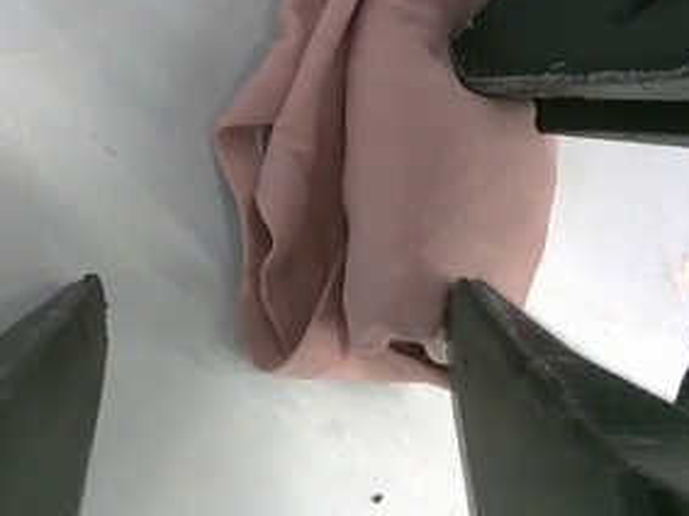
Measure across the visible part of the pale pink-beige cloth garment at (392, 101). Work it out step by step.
Physical size ≈ 5.3 cm
Edges: (243, 91), (532, 112)
Size in the image = √((532 − 243)² + (112 − 91)²) = 290 px
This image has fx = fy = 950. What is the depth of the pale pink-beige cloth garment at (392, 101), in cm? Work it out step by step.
Distance from the camera = focal length × physical size ÷ size in the image = 950 × 5.3 ÷ 290 = 17.4 cm
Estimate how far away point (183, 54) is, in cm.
16.7
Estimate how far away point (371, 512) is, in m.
0.190
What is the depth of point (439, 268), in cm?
16.1
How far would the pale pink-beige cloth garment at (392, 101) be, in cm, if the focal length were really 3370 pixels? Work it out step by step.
Distance from the camera = focal length × physical size ÷ size in the image = 3370 × 5.3 ÷ 290 = 61.6 cm
